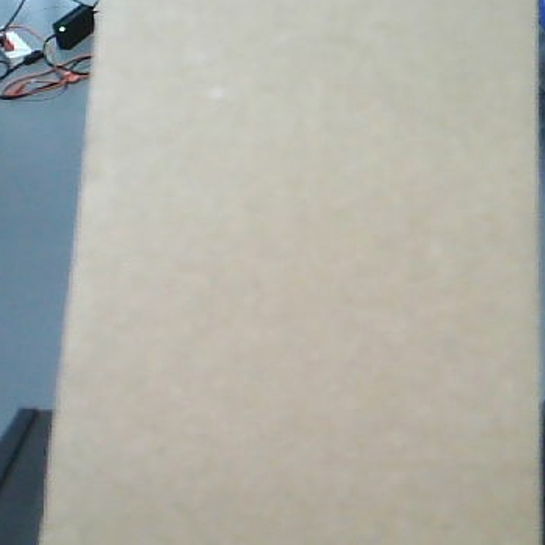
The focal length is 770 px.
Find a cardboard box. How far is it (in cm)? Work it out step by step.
Pixel: (305, 256)
Edges: (72, 271), (537, 271)
Apparent size = 537 - 72 = 465 px
True size ~ 4.8 cm
Depth = focal length * true size / apparent size = 770 * 4.8 / 465 = 7.9 cm
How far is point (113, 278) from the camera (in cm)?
8.0
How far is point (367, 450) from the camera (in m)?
0.077
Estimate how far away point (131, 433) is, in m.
0.077
